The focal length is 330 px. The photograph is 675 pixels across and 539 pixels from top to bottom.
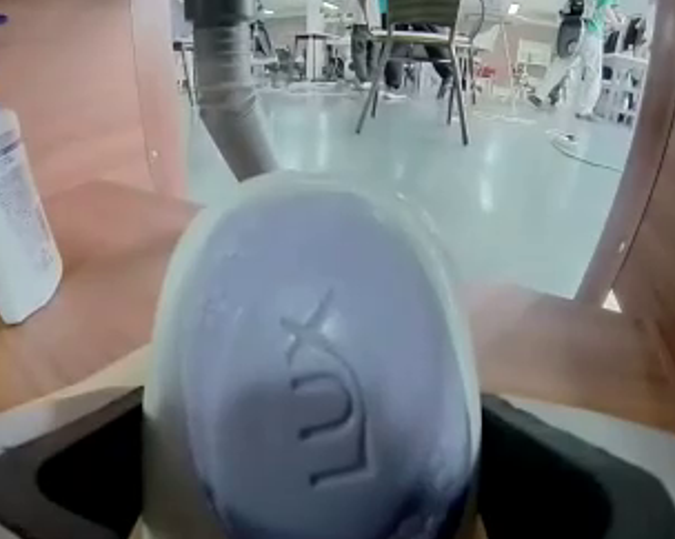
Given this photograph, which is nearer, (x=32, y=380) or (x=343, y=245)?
(x=343, y=245)

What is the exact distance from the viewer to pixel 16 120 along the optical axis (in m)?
0.137

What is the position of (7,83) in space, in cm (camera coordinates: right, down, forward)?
(-32.0, -17.6, 21.0)

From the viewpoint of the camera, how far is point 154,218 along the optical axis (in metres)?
0.263

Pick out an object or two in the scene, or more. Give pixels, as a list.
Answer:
- grey plastic drain pipe (227, 45)
- lilac oval soap bar (309, 387)
- brown wooden shelf (571, 331)

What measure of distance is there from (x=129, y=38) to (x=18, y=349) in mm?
392

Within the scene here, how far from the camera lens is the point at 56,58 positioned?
9.80 inches

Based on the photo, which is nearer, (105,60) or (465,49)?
(105,60)

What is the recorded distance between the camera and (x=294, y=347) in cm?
7.0

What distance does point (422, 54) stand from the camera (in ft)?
3.669

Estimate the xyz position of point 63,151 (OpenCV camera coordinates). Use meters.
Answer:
(-0.307, -0.128, 0.295)

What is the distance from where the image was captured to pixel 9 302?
0.139m

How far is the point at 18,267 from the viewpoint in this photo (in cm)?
13.9

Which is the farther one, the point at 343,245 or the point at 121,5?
the point at 121,5

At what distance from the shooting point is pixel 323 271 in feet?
0.232

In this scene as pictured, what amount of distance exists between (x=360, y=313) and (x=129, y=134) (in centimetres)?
44.8

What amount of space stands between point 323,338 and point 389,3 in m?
1.342
